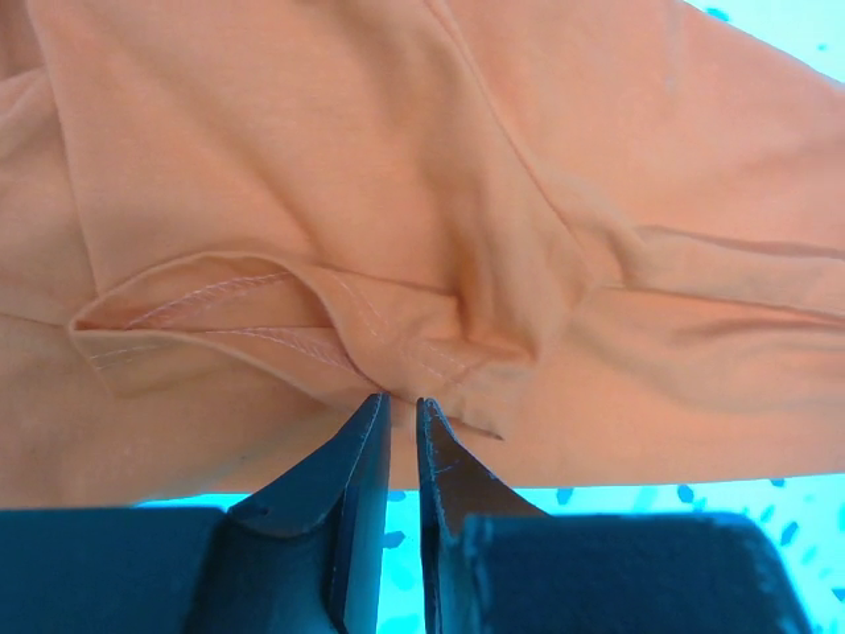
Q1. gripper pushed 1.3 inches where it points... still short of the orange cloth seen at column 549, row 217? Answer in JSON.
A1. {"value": true}

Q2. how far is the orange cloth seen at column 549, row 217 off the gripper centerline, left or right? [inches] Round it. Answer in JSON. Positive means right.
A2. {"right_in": 2}

